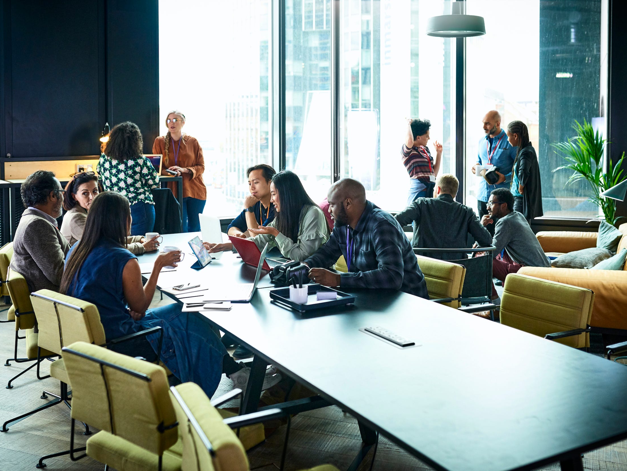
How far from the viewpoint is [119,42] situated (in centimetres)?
735

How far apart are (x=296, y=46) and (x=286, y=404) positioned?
7189 mm

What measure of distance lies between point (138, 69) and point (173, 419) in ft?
21.1

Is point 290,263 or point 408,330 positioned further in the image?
point 290,263

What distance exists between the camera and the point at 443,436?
4.99 feet

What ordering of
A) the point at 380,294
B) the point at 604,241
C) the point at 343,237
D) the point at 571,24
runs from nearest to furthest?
1. the point at 380,294
2. the point at 343,237
3. the point at 604,241
4. the point at 571,24

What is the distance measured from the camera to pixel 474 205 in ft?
26.8

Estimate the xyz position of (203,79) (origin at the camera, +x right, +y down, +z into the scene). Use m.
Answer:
(-1.49, -2.11, 8.19)

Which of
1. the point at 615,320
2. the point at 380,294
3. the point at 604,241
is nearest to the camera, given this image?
the point at 380,294

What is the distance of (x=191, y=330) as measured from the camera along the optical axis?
121 inches

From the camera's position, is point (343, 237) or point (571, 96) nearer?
point (343, 237)

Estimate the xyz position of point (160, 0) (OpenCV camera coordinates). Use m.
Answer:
(-1.96, -3.00, 7.76)

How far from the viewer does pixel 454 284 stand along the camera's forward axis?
11.5 ft

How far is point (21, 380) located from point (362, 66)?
6.20 meters

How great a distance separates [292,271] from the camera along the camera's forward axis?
302cm

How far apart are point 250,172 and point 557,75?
4.92m

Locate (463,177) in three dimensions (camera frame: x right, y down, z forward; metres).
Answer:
(2.03, -0.79, 8.16)

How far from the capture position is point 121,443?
2.12m

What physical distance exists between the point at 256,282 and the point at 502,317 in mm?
1320

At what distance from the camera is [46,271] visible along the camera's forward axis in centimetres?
356

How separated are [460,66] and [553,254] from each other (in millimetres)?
3040

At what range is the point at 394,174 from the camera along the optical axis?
8722 millimetres

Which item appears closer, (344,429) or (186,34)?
(344,429)
